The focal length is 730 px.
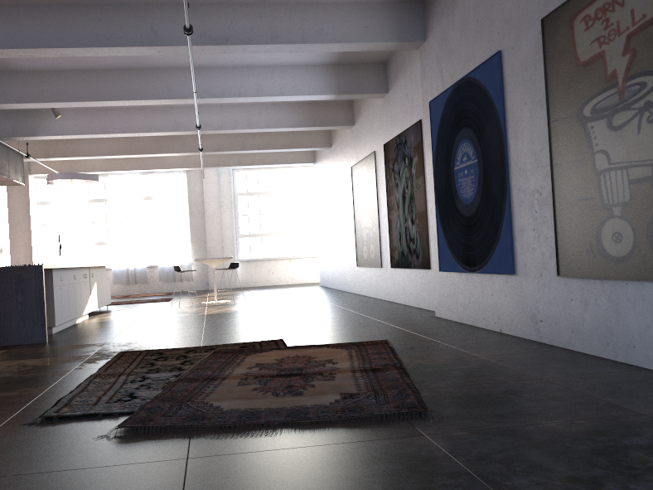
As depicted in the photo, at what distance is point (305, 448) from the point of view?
10.9ft

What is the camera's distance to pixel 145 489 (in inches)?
113

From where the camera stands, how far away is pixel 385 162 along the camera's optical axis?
12.5 metres

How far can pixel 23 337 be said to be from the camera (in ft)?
29.4

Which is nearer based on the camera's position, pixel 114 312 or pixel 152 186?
pixel 114 312

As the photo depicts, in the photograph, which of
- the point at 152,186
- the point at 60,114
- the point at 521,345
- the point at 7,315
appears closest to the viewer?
the point at 521,345

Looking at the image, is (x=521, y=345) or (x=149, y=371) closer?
(x=149, y=371)

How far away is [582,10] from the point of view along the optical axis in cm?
540

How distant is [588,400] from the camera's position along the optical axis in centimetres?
399

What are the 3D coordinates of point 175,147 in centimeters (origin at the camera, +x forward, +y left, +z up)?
(1727, 357, 231)

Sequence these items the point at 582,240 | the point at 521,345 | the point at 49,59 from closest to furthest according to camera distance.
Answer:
1. the point at 582,240
2. the point at 521,345
3. the point at 49,59

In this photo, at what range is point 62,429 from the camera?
158 inches

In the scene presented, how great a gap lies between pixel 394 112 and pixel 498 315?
5317 mm

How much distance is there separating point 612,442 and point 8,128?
1340cm

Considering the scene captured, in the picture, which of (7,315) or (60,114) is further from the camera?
(60,114)

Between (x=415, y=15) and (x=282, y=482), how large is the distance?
752 cm

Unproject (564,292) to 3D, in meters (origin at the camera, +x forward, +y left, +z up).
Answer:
(5.94, -1.92, -0.38)

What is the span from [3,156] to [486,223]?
10.1 meters

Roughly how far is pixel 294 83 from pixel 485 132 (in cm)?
517

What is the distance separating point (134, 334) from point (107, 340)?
1.89 ft

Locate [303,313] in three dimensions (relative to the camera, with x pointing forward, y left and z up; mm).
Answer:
(11126, 346, -1043)

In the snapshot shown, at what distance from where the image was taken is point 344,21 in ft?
29.8

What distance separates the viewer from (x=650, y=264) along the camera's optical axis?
4.74m
